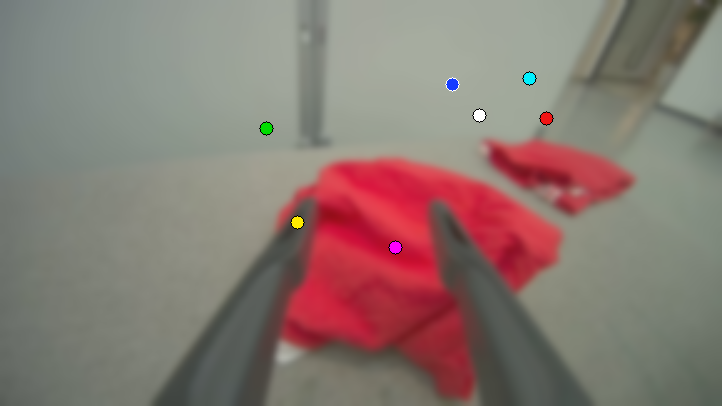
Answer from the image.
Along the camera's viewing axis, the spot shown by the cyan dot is 36.0 inches out.
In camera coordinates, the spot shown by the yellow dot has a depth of 3.7 inches.
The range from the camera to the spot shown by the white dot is 36.5 inches.
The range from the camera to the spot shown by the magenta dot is 6.7 inches.
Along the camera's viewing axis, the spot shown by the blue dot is 31.9 inches out.
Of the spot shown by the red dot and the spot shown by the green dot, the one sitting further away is the spot shown by the red dot.
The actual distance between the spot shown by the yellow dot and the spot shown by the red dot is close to 50.4 inches.
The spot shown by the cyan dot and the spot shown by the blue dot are 12.8 inches apart.
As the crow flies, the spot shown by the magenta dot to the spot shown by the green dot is 22.9 inches.
